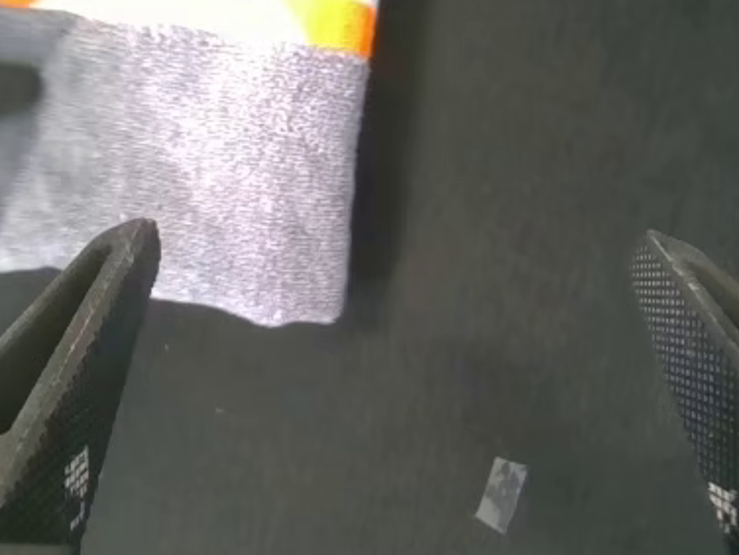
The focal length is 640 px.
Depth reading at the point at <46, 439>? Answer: 7.8 centimetres
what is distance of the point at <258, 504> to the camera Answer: 27.9 centimetres
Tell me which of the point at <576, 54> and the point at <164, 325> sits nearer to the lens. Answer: the point at <576, 54>
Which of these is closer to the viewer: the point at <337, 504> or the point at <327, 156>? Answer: the point at <327, 156>
